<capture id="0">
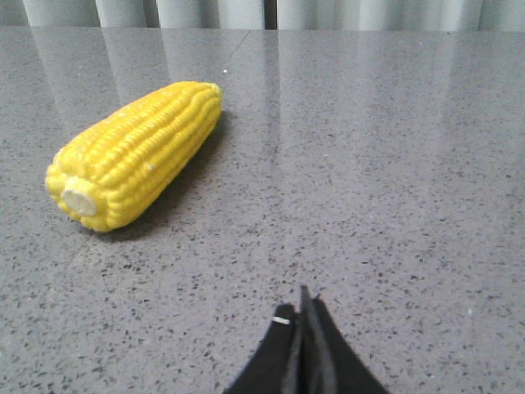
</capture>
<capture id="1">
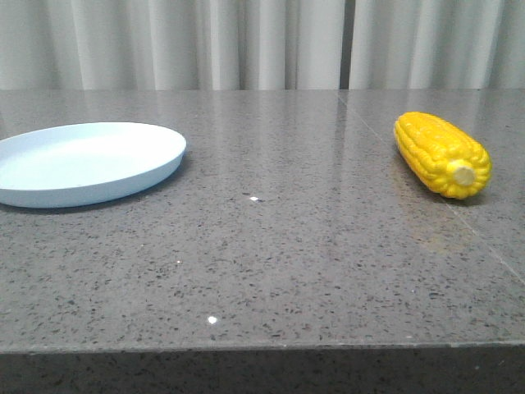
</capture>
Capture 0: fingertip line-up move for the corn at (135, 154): Left 8 cm, up 2 cm
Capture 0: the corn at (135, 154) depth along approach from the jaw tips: 13 cm
